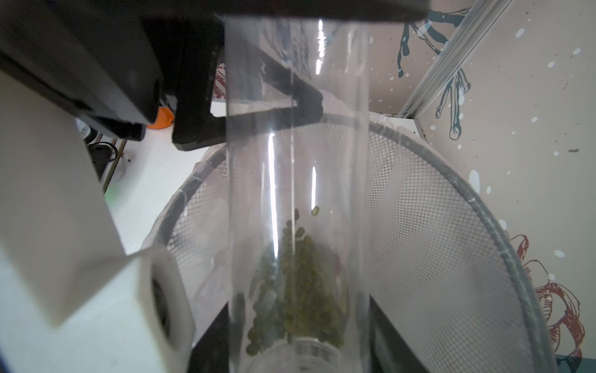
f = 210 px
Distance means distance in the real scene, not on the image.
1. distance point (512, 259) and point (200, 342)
19.5 centimeters
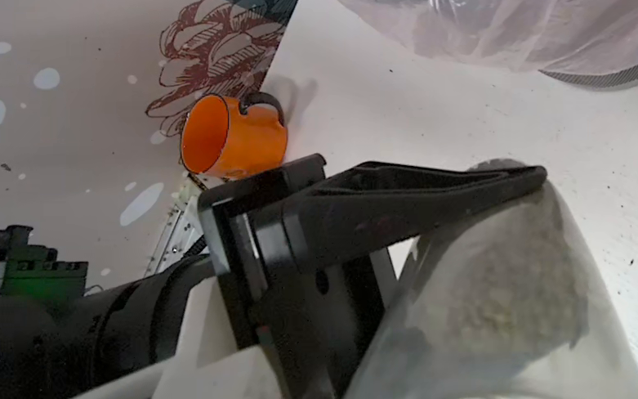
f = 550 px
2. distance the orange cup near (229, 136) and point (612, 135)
41.5 centimeters
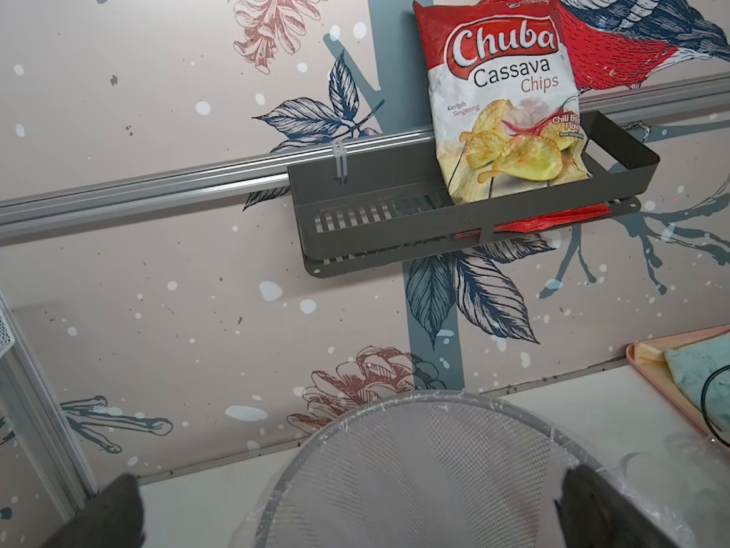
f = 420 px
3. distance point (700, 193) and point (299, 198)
64.5 centimeters
